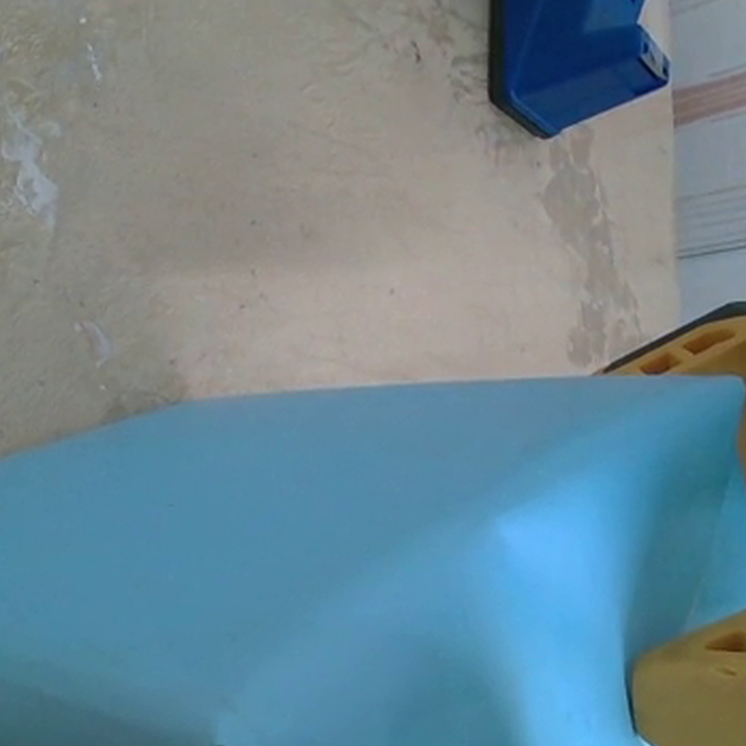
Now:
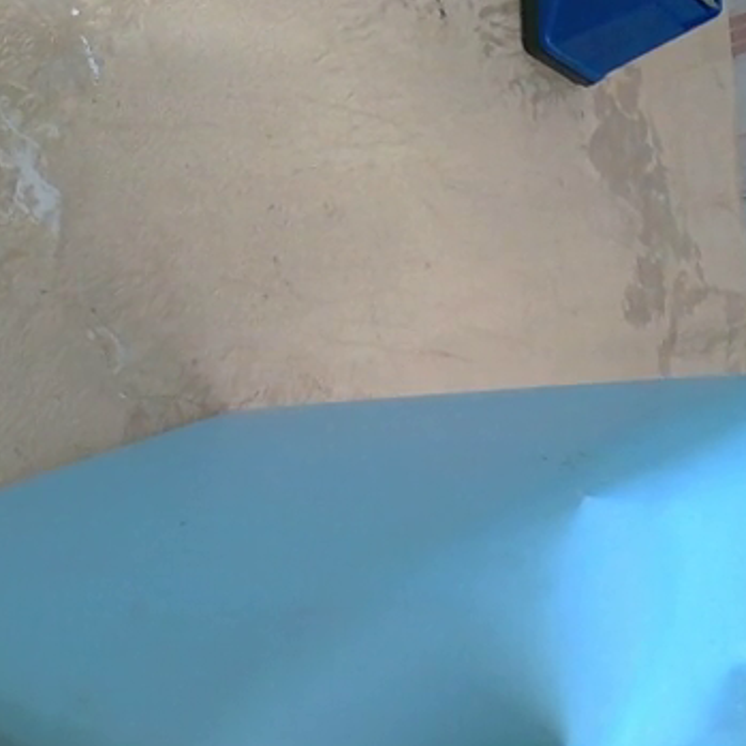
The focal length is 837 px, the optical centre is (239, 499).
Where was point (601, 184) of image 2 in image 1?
[553, 231]
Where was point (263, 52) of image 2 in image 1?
[254, 76]
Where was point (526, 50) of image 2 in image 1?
[492, 100]
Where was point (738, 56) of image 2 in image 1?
[679, 126]
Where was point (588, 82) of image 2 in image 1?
[546, 135]
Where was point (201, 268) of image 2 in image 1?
[185, 273]
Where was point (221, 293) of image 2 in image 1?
[201, 299]
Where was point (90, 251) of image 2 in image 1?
[82, 247]
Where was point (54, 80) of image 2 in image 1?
[59, 81]
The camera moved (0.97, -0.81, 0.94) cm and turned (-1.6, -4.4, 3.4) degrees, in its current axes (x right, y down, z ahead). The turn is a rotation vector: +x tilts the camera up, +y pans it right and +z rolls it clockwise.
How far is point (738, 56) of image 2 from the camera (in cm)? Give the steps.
In image 1: (679, 126)
Lens distortion: too large to triangulate
Estimated depth ≈ 62.5 cm
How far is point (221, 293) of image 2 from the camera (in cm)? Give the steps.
In image 1: (201, 299)
Lens distortion: small
With the camera's turn undone = (201, 299) rotated by (1.6, 4.4, -3.4) degrees = (253, 275)
Disparity in x = 253 - 221 = 32 px
Pixels from centre = 253 - 239 = 14 px
Depth = (focal length * move right - pixels from centre * move ahead) / disparity = (837 * 0.97 - 14 * 0.94) / 32 = (811.89 - 13.16) / 32 = 798.73 / 32 = 25.0 cm
